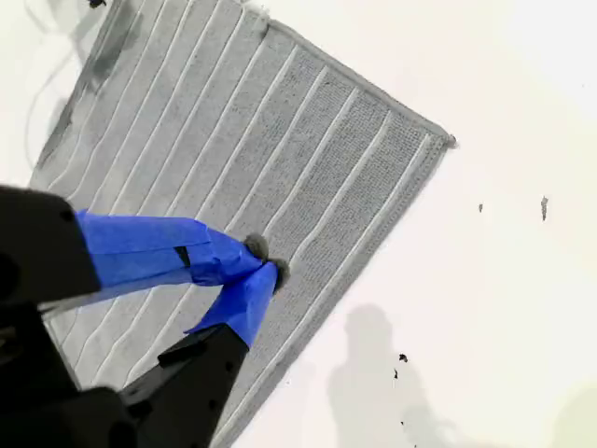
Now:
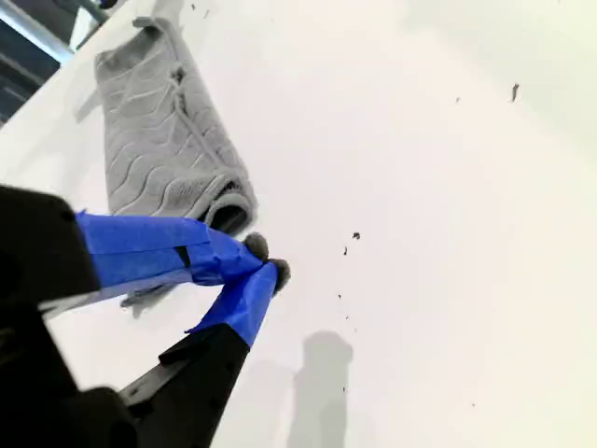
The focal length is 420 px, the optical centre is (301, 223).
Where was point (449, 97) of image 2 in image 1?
[472, 203]
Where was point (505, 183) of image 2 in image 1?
[545, 314]
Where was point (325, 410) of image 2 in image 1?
out of view
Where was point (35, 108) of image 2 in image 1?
out of view
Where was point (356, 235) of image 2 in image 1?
[401, 354]
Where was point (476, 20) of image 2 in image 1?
[488, 104]
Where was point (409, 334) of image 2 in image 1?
out of view
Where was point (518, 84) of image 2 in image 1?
[546, 198]
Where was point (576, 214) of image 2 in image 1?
out of view
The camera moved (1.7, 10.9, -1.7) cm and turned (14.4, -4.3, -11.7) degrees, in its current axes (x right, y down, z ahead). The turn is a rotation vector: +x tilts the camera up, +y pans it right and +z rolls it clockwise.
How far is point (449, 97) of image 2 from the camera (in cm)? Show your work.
In image 1: (472, 203)
Lens distortion: small
With the camera's turn undone = (472, 203) rotated by (-14.4, 4.3, 11.7) degrees = (505, 352)
Shift in y = 352 - 97 = 255 px
Pixels from centre = 352 - 223 = 129 px
Depth = (focal length * move down - pixels from centre * move ahead) / shift = (420 * 10.9 - 129 * (-1.7)) / 255 = (4578 - (-219.3)) / 255 = 4797.3 / 255 = 18.8 cm
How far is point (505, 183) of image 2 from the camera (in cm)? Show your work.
In image 1: (545, 314)
Lens distortion: small
With the camera's turn undone = (545, 314) rotated by (-14.4, 4.3, 11.7) degrees = (581, 503)
Shift in y = 503 - 183 = 320 px
Pixels from centre = 503 - 223 = 280 px
Depth = (focal length * move down - pixels from centre * move ahead) / shift = (420 * 10.9 - 280 * (-1.7)) / 320 = (4578 - (-476)) / 320 = 5054 / 320 = 15.8 cm
